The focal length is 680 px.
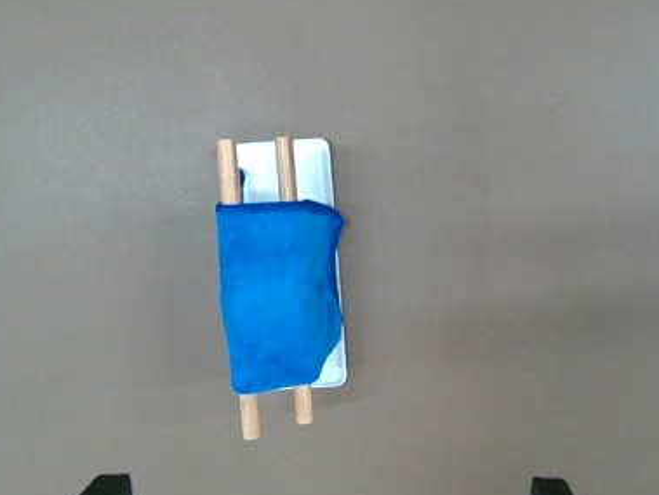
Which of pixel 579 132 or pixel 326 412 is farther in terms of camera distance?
pixel 326 412

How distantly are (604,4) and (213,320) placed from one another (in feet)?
1.571

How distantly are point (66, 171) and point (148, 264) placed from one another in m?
0.118

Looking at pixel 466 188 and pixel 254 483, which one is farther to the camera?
pixel 254 483

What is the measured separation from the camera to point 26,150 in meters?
0.666

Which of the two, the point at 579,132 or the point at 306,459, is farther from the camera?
the point at 306,459

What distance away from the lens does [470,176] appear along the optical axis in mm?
639

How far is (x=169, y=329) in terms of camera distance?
673 mm

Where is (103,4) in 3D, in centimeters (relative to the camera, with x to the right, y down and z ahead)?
(-21.1, -22.8, 64.9)

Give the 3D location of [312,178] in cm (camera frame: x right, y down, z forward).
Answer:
(-1.6, -6.5, 64.2)

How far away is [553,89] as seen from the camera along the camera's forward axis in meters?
0.626

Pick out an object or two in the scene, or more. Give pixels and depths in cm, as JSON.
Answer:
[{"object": "towel", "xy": [277, 292], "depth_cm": 53.5}]

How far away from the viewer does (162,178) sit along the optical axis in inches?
25.98

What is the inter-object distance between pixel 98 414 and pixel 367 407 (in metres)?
0.270

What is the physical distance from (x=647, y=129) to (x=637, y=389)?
25.5 centimetres

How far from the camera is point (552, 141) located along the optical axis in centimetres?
63.1

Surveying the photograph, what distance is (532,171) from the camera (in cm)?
63.4

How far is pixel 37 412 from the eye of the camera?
690 millimetres
